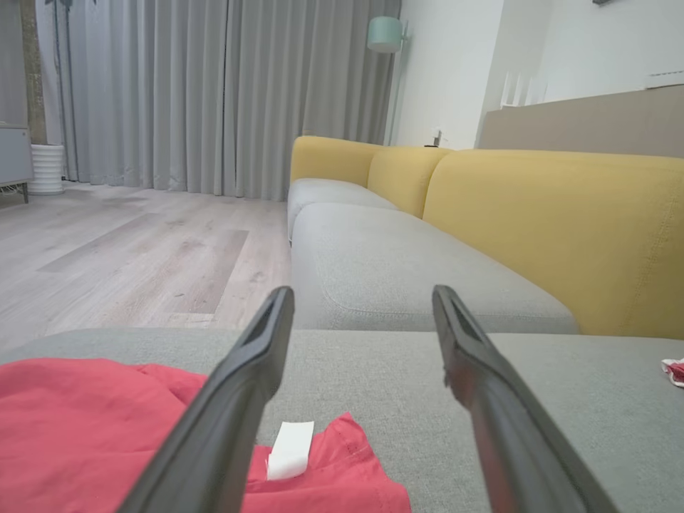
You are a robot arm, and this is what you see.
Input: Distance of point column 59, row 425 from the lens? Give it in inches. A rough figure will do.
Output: The depth is 8 inches.
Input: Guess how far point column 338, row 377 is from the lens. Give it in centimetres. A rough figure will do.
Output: Looks like 33 centimetres.
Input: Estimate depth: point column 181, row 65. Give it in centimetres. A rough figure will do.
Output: I'd say 319 centimetres.
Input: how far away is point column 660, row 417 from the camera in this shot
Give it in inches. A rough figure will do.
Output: 12 inches, roughly.
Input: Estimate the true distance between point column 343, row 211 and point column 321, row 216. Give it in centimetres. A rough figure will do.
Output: Just about 13 centimetres.
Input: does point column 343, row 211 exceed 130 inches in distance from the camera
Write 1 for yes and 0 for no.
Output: 0
